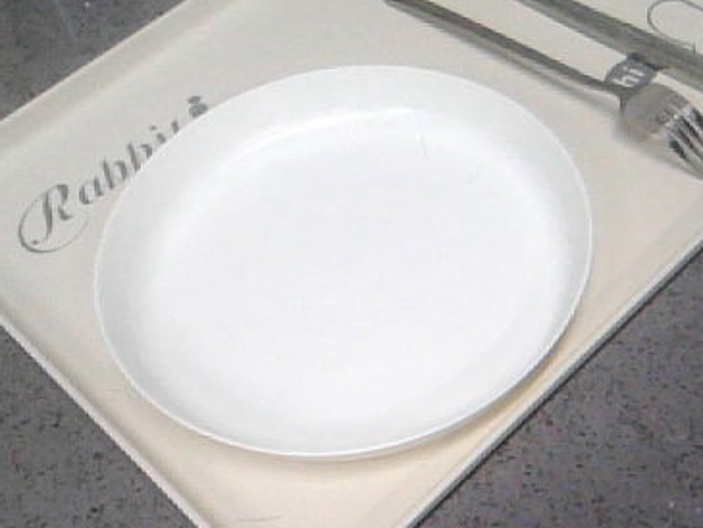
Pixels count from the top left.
Before the grasp: does the white plate fit within a 10 cm grip aperture? Return a boolean. Answer: False
